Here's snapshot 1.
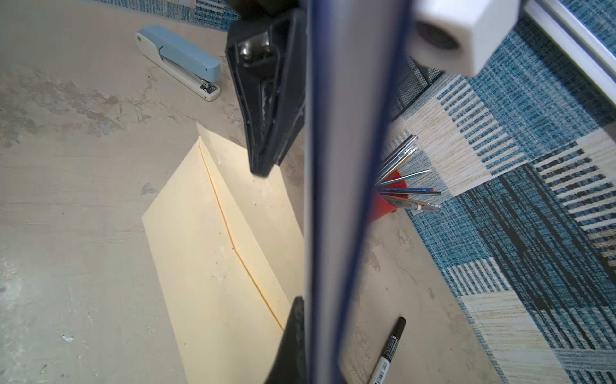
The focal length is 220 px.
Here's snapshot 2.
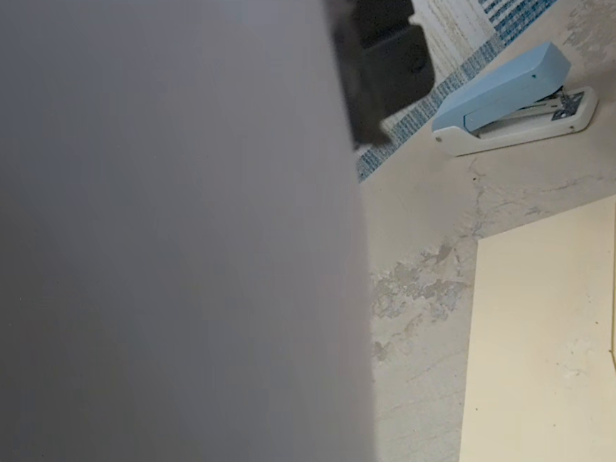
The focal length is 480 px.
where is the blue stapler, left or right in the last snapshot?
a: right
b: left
a: right
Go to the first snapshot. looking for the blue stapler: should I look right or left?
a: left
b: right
a: left
